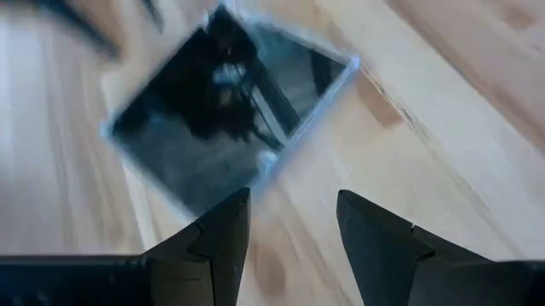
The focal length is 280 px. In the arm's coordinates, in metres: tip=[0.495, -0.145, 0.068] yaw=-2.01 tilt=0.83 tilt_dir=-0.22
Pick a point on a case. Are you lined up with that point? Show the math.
Case: pixel (230, 110)
Where the gripper would land if lowered vertically: (315, 230)
Gap right in the picture ≈ -0.054 m
Gap up in the picture ≈ 0.085 m
Picture right, in the arm's axes = (cos(yaw), sin(yaw)) = (cos(-2.01), sin(-2.01)) = (-0.425, -0.905)
Picture up, in the arm's axes = (-sin(yaw), cos(yaw)) = (0.905, -0.425)
Move = gap right * picture right + gap up * picture up = -0.054 * (-0.425, -0.905) + 0.085 * (0.905, -0.425) = (0.100, 0.013) m
New position = tip + move = (0.495, -0.145) + (0.100, 0.013) = (0.595, -0.132) m
Distance to move = sqrt(0.100^2 + 0.013^2) = 0.101 m
Lined up (within 0.02 m)? 0.101 >= 0.02, so no
